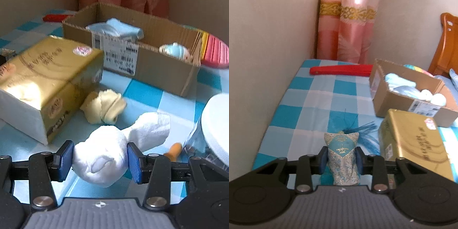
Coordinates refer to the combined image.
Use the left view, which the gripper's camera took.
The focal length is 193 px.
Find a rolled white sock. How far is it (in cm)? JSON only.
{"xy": [107, 156], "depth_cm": 11.6}
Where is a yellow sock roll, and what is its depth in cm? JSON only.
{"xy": [104, 106], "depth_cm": 21.0}
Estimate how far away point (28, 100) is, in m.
0.173
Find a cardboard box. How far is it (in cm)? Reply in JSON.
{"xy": [159, 69], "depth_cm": 27.0}
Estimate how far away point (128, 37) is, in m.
0.342
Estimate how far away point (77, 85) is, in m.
0.218
